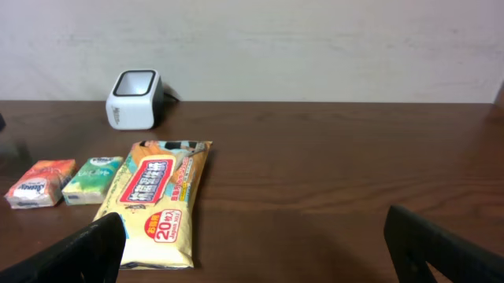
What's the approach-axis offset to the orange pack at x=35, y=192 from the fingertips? About 18.2 cm, forward only.
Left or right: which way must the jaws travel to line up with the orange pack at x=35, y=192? Left for the orange pack at x=35, y=192.
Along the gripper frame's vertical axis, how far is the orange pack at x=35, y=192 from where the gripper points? Go 11.5 cm down.
